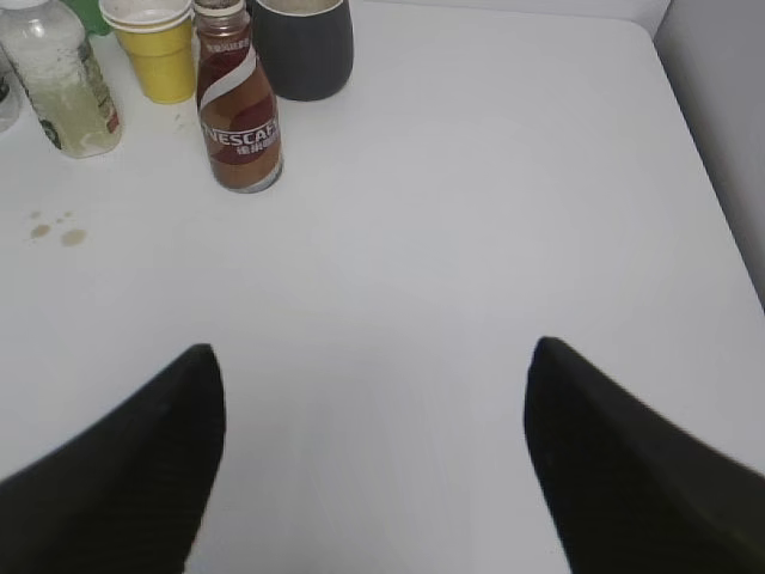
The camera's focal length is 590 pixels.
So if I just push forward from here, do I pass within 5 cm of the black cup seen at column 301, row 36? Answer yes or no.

no

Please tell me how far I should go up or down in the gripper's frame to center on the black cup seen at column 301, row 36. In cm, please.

4.4 up

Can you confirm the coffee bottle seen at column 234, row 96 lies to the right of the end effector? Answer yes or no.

no

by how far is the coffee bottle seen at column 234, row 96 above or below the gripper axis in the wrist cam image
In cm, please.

1.4 up

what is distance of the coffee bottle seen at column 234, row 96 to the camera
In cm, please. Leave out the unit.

38.9

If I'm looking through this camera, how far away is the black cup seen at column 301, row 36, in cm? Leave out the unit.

47.6

